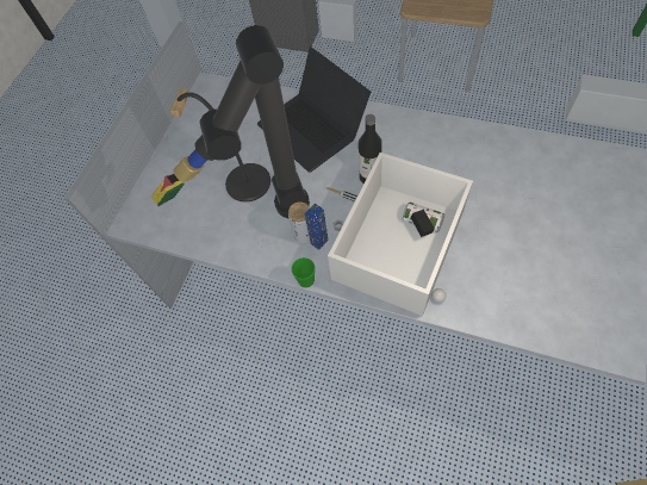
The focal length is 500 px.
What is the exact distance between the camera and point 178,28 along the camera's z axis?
6.135ft

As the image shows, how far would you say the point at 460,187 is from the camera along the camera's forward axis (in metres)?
1.560

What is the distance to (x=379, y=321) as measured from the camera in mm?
2245

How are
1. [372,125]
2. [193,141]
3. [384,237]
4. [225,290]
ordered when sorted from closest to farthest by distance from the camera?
[372,125] < [384,237] < [193,141] < [225,290]

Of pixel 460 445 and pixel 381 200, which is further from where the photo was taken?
pixel 460 445

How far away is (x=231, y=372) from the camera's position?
86.05 inches

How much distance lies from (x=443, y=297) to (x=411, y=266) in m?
0.148

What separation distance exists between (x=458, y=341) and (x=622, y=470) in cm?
72.4

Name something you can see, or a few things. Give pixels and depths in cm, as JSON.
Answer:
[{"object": "bottle", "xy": [368, 148], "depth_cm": 158.1}, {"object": "box", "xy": [316, 225], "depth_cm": 151.6}, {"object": "cup", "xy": [304, 271], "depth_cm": 159.5}]

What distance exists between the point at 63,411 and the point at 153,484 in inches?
20.75

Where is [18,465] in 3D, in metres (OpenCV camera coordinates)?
(-1.265, 0.924, 2.069)

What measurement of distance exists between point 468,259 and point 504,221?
187mm

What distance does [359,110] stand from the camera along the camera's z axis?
1.766 metres

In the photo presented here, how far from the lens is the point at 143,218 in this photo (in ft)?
5.773

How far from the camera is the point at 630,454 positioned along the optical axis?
1930 millimetres

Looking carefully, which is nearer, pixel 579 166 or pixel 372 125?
pixel 372 125

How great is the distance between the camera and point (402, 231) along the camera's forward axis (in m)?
1.652

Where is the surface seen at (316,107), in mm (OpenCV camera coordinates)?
(-27, -519, 1923)
